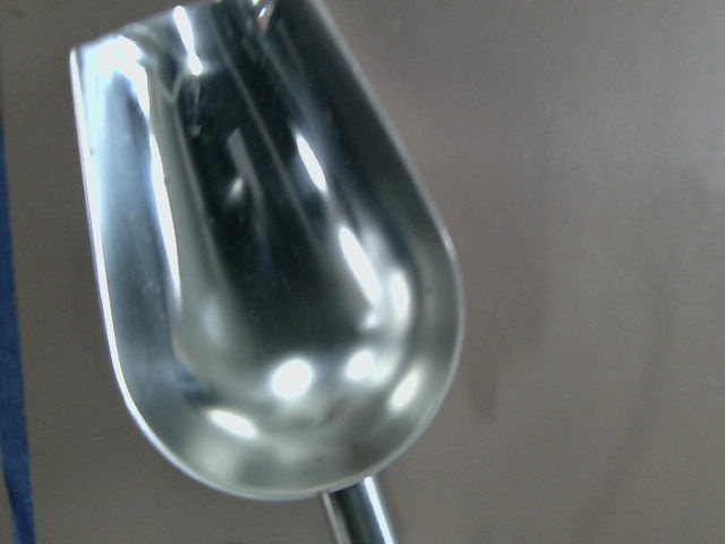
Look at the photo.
1. Estimate how far point (32, 145) lies from point (615, 272) in the physical scene. No need to be exact. Don't use digits.
twenty-five centimetres
2. Compute the depth of point (32, 145) in camera coordinates. No need to be exact. Don't use digits.
twenty centimetres
3. Under 10 centimetres from the camera, point (676, 159)?
no
4. What is the direct line distance between point (562, 275) and point (40, 24)? No need to be exact. Don't use digits.
twenty-three centimetres
5. Estimate depth: point (615, 272). No need to be exact. Don't use digits.
twenty-three centimetres
